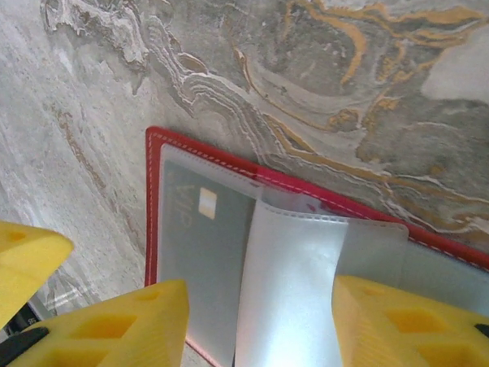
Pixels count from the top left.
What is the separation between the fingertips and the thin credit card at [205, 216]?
4.2 cm

